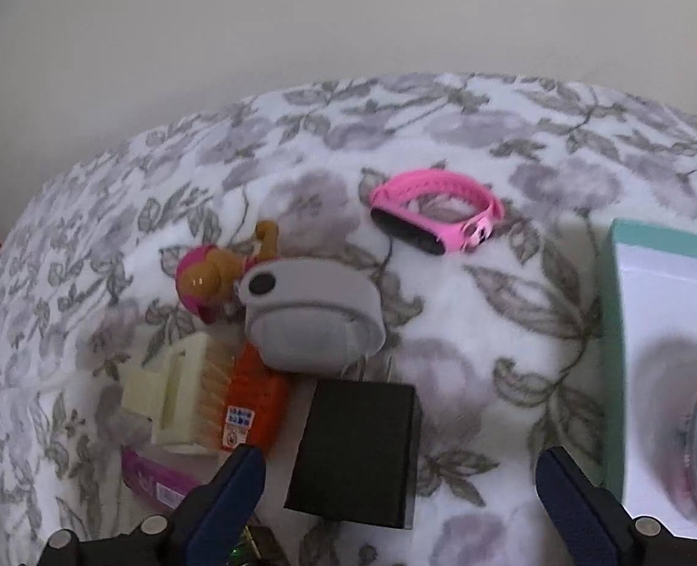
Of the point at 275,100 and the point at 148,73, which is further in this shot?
the point at 148,73

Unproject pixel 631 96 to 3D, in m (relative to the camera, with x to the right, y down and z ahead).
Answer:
(0.238, -0.183, 0.234)

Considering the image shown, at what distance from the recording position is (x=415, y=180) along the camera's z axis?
201 millimetres

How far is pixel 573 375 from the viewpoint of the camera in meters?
0.132

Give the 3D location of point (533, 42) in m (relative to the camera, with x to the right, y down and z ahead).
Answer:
(0.153, -0.227, 0.258)

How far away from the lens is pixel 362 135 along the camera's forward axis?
0.851 ft

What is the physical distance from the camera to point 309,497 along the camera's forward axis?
0.108m

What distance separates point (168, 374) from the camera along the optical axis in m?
0.162

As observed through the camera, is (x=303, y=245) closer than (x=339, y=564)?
No

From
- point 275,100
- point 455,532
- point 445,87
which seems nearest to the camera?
point 455,532

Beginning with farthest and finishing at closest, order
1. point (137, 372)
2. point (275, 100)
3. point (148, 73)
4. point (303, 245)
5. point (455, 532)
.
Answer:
point (148, 73) > point (275, 100) > point (303, 245) > point (137, 372) > point (455, 532)

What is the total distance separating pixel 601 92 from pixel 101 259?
45.6 cm

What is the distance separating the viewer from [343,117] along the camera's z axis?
285mm

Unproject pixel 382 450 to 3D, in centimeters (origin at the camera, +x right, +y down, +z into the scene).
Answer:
(1.0, 5.4, 11.3)

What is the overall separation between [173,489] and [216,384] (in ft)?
0.166

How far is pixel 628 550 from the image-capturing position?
46mm

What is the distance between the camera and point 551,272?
0.161 m

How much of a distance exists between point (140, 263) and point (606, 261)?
294 mm

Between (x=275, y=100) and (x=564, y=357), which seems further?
(x=275, y=100)

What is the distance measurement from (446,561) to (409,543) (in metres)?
0.016

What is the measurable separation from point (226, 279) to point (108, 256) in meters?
0.186

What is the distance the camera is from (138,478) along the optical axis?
0.142 m

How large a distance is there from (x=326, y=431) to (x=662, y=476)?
0.135 metres
